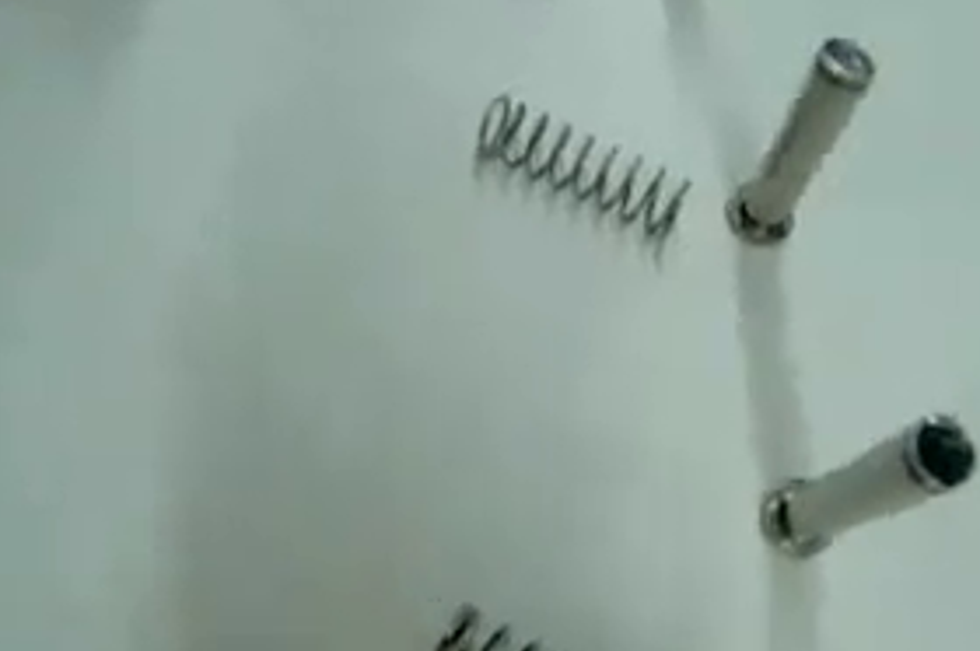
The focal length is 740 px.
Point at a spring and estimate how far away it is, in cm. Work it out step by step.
Position in the image: (519, 138)
Opposite edges: (480, 121), (676, 215)
Span in pixels = √((676 - 480)² + (215 - 121)²) = 217 px
True span ≈ 5.6 cm
Depth = focal length · true span / span in pixels = 740 · 5.6 / 217 = 19.1 cm
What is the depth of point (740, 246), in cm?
17.5
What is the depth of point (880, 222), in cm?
18.3
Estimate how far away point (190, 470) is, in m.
0.141
